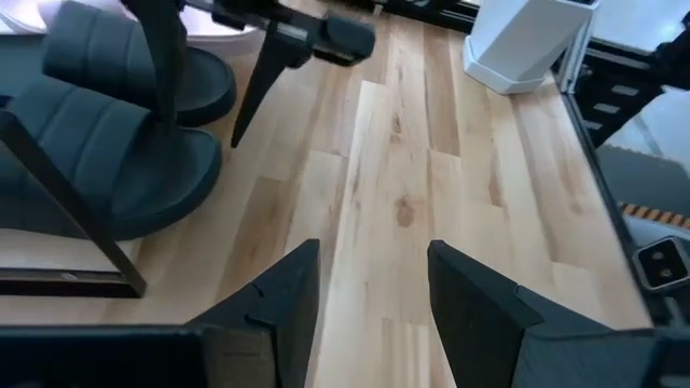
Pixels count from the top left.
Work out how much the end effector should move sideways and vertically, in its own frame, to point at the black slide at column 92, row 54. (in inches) 8 in to the left and 3 in up
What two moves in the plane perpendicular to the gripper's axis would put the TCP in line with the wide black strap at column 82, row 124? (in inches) 7 in to the left and 1 in up
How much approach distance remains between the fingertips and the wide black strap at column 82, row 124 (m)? about 0.12 m
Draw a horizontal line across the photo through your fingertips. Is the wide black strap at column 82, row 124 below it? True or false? false
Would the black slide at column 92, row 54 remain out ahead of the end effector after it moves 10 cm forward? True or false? true
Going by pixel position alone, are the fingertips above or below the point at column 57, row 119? below
